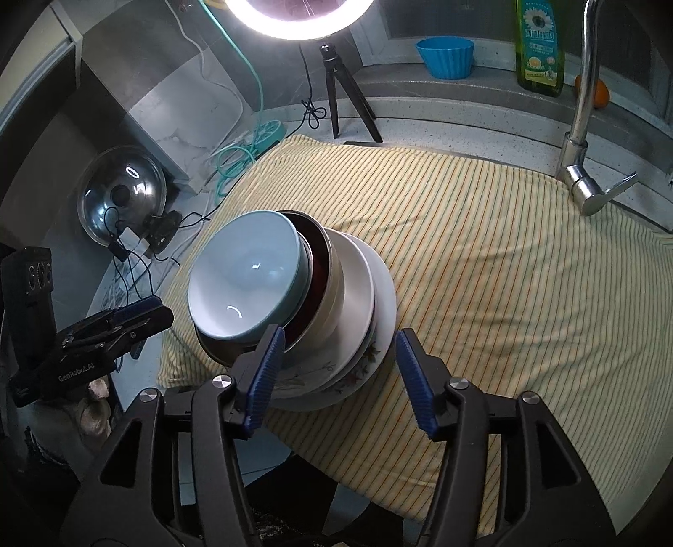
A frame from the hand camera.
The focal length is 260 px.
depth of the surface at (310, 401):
20.4 cm
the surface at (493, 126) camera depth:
32.6 cm
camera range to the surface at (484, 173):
27.0 cm
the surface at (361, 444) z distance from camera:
19.3 cm
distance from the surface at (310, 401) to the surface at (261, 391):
14.7 cm
